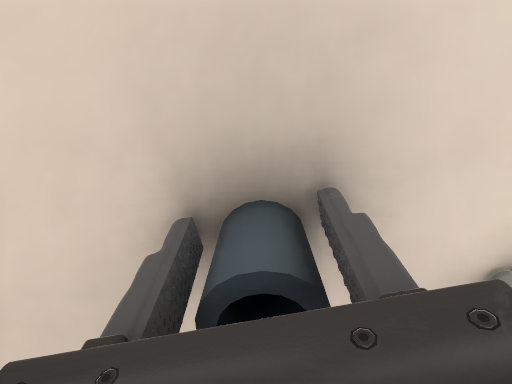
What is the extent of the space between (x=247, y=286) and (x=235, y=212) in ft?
0.188

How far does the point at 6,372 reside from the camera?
6.7 centimetres

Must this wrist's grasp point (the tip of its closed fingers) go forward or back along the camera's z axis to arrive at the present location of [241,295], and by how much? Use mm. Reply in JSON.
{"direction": "back", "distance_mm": 50}

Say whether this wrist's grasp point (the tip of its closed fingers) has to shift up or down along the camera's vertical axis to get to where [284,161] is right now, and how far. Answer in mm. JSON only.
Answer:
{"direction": "up", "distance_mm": 30}

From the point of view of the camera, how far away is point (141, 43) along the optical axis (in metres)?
0.127

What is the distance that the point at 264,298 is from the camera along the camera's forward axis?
5.85 inches

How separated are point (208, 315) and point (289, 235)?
46mm

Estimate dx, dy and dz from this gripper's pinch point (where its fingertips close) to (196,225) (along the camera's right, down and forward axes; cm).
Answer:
(-3.3, 0.4, 1.1)

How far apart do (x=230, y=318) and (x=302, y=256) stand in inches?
1.68

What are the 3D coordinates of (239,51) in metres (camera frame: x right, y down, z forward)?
(-0.007, -0.060, 0.128)

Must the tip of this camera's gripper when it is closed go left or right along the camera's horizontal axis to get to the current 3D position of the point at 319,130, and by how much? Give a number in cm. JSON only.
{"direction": "right", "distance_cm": 2.9}

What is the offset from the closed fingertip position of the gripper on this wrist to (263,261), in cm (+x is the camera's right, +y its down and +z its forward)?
(0.2, 1.0, -4.7)

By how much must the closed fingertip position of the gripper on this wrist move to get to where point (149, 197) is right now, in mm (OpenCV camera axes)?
(-57, -12, 4)

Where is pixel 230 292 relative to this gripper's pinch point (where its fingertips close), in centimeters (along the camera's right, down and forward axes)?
(-1.0, 2.0, -5.0)

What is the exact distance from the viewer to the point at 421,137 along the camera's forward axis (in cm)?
14.2

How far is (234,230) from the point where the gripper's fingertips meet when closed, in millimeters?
21

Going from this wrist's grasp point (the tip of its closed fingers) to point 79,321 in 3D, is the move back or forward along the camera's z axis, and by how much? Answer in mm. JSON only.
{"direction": "forward", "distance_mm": 40}

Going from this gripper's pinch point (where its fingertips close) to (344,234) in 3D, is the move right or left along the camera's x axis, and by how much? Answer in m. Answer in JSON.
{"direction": "right", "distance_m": 0.031}

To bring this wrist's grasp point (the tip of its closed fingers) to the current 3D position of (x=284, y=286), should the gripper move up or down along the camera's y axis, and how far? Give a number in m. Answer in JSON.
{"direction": "down", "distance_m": 0.018}

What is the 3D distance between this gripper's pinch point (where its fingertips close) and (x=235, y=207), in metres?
0.015
